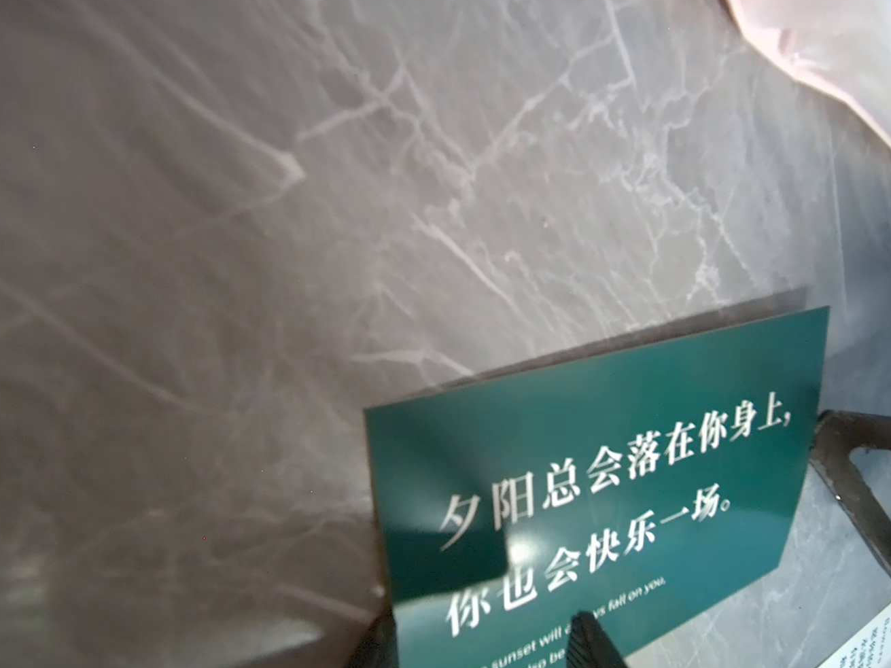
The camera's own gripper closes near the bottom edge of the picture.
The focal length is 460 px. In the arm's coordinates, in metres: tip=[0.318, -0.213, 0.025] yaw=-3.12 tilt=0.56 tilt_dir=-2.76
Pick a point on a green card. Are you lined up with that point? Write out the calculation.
Green card: pixel (593, 484)
Going straight down, the gripper lands at: (464, 604)
Offset right in the picture ≈ 0.036 m
Offset up in the picture ≈ 0.019 m
Picture right, in the arm's axes = (cos(yaw), sin(yaw)) = (cos(-3.12), sin(-3.12)) = (-1.000, -0.022)
Picture up, in the arm's axes = (-sin(yaw), cos(yaw)) = (0.022, -1.000)
Move = offset right × picture right + offset up × picture up = 0.036 × (-1.000, -0.022) + 0.019 × (0.022, -1.000) = (-0.036, -0.020) m
Goal = tip + move = (0.318, -0.213) + (-0.036, -0.020) = (0.282, -0.233) m
Length of the move = √((-0.036)² + (-0.020)²) = 0.041 m
Lined up (within 0.02 m)? 0.041 ≥ 0.02, so no
